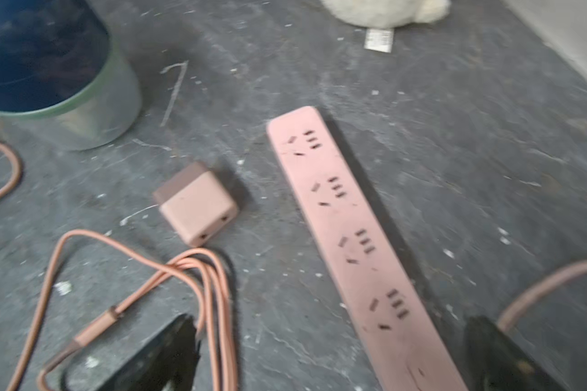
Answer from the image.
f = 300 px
to reach the power strip @ (411, 360) the gripper should move how much each direction in its frame
1: left 4.7 centimeters, up 10.7 centimeters and forward 5.6 centimeters
2: right 4.7 centimeters, up 10.7 centimeters and forward 5.6 centimeters
3: left 4.7 centimeters, down 10.7 centimeters and forward 5.6 centimeters
4: right 4.7 centimeters, down 10.7 centimeters and forward 5.6 centimeters
=> 4
What's the sideways correction so the jaws line up with the pink plug adapter @ (196, 205)?
1: right 10.1 centimeters
2: left 10.1 centimeters
=> 2
Distance the end effector must still advance to come level with the pink plug adapter @ (196, 205)?
1: 5.3 centimeters
2: 11.5 centimeters
=> 2
